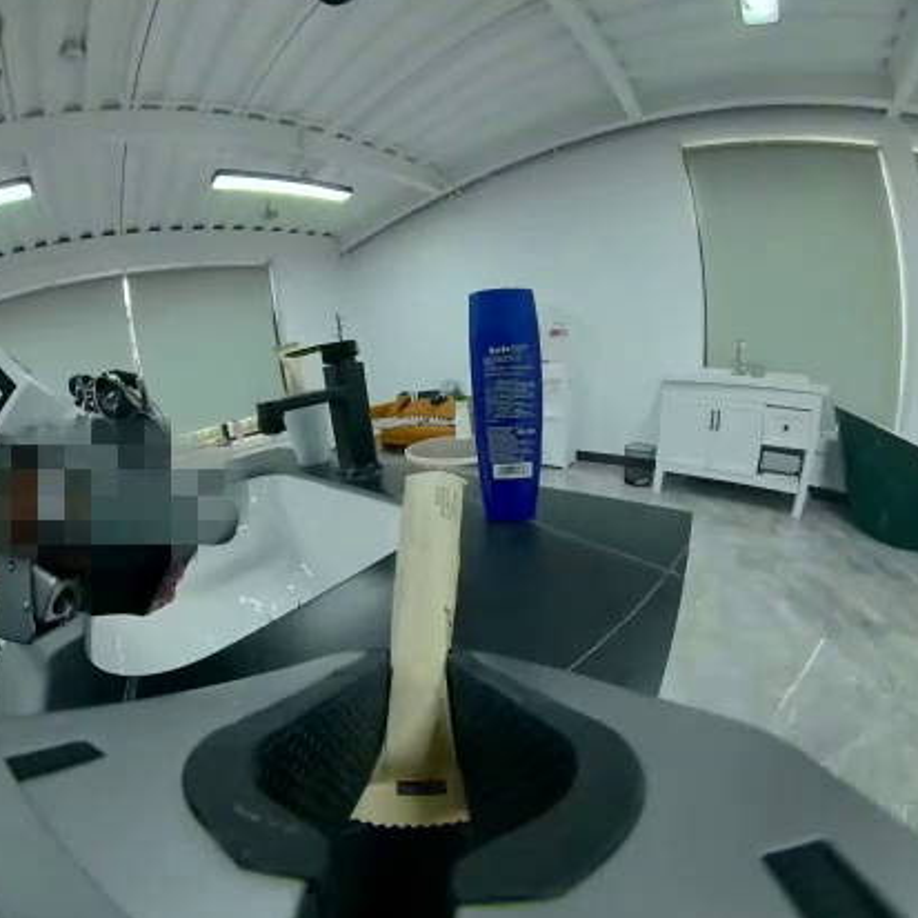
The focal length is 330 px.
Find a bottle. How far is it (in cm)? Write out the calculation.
Pixel: (505, 434)
Opposite edges: (505, 290), (505, 521)
Size in the image = 521 - 290 = 231 px
Physical size: about 18.3 cm
Depth = focal length * physical size / size in the image = 330 * 18.3 / 231 = 26.1 cm
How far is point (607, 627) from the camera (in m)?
0.16
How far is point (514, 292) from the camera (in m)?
0.22
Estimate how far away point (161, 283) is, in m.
2.88
